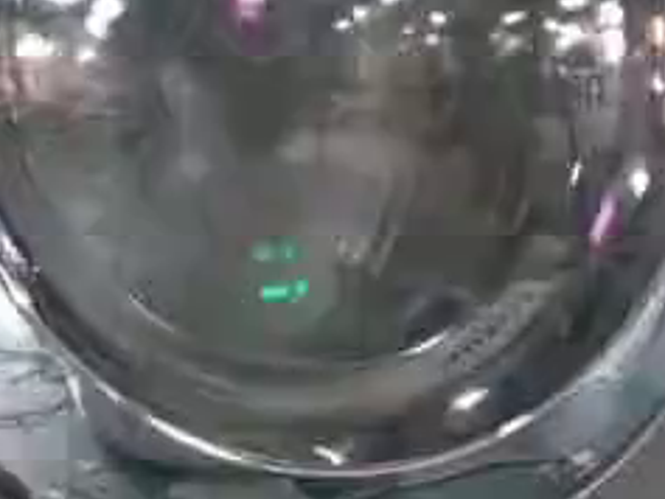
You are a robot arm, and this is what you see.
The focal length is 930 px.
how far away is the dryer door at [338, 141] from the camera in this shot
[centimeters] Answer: 53.2 centimeters.
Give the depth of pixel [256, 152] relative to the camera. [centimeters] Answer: 51.8 centimeters.
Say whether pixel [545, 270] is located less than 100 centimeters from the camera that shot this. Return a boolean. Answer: True
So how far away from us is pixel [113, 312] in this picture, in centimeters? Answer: 48.2 centimeters.
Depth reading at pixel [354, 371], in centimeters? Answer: 52.8 centimeters.
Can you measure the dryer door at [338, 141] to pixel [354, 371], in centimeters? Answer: 13.0 centimeters.
